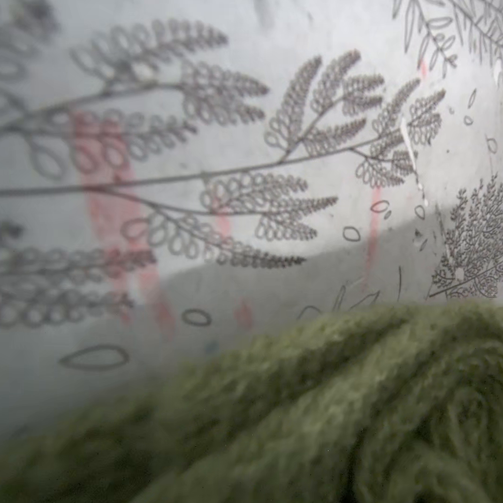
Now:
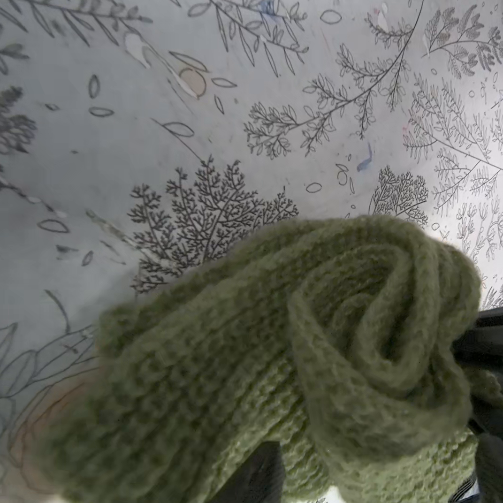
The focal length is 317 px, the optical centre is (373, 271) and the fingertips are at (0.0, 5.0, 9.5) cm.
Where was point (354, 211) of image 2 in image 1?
out of view
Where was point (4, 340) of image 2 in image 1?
[370, 305]
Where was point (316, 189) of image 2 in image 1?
out of view
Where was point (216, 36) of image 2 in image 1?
out of view
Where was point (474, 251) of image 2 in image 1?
out of view
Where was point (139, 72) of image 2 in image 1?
[492, 92]
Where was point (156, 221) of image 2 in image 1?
[459, 222]
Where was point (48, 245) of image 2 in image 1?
[412, 227]
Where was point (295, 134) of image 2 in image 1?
out of view
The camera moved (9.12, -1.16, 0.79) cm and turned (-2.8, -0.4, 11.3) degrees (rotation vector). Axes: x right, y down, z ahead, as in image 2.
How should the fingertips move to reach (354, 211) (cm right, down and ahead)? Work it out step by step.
Same point in image 1: out of view, so can't triangulate
Depth ~ 15.6 cm
Right of the camera ~ -1.0 cm
Down from the camera ~ -2.8 cm
From the fingertips = (right, down, depth) - fingertips = (-1.0, -2.8, 15.6) - (0.0, 5.0, 9.5) = (-1.0, -7.8, 6.1) cm
Between the fingers? no
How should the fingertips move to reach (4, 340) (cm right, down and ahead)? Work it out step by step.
Same point in image 1: (370, 305)
Lens distortion: small
With the camera's turn undone = (370, 305) rotated by (2.8, 0.4, -11.3) degrees = (377, 289)
Parallax in x = 377 - 4 = 373 px
Pixels from centre = 377 - 373 = 4 px
Depth = (focal length * move right - pixels from centre * move ahead) / parallax = (317 * 9.12 - 4 * 0.79) / 373 = (2891.04 - 3.16) / 373 = 2887.88 / 373 = 7.7 cm
Right of the camera = (x - centre x) * depth / focal length = (4 - 373) * 7.7 / 317 = -9.0 cm
Down from the camera = (y - centre y) * depth / focal length = (340 - 271) * 7.7 / 317 = 1.7 cm
From the fingertips = (right, down, depth) - fingertips = (-9.0, 1.7, 7.7) - (0.0, 5.0, 9.5) = (-9.0, -3.3, -1.8) cm
Between the fingers? no
